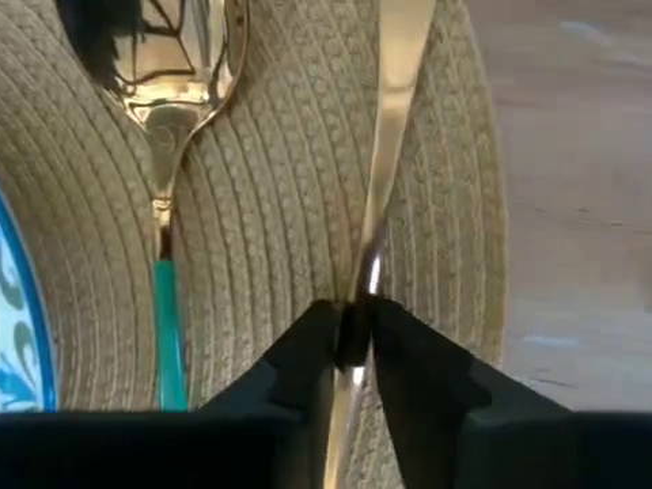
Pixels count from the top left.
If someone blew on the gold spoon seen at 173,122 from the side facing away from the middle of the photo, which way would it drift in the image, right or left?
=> right
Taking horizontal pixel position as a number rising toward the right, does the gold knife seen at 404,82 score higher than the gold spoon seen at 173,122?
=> yes
